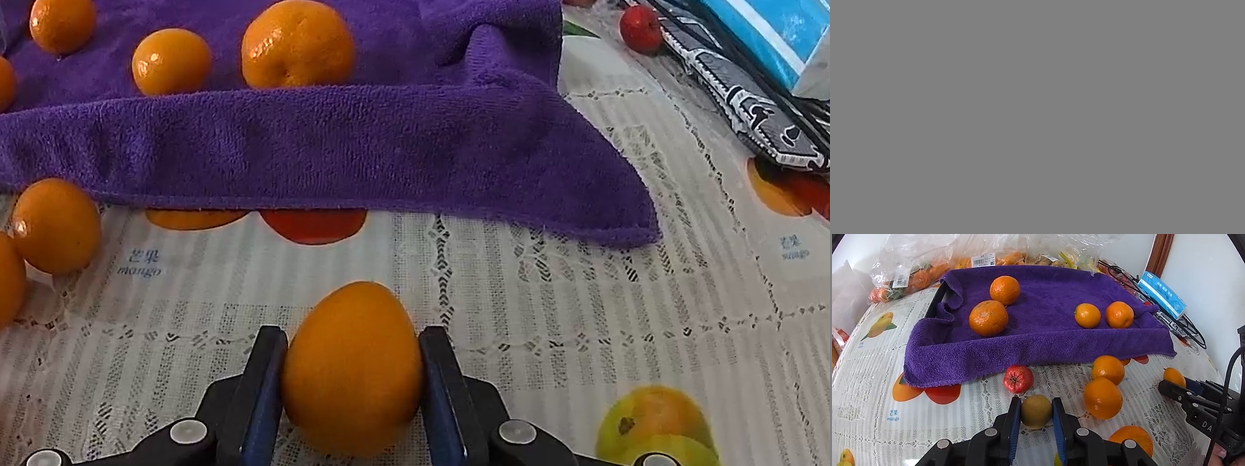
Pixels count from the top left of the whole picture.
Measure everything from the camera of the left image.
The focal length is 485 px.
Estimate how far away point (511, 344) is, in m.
0.126
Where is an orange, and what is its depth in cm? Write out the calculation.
Position in the image: (352, 369)
Endpoints: (284, 361), (422, 375)
Size in pixels = √((422 − 284)² + (375 − 361)²) = 139 px
Actual size ≈ 3.0 cm
Depth = focal length × actual size / size in pixels = 485 × 3.0 / 139 = 10.5 cm
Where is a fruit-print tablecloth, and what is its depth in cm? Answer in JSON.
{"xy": [615, 297], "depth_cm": 13.2}
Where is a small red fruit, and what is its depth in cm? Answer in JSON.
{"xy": [641, 28], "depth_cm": 21.9}
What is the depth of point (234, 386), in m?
0.093
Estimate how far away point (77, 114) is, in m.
0.146
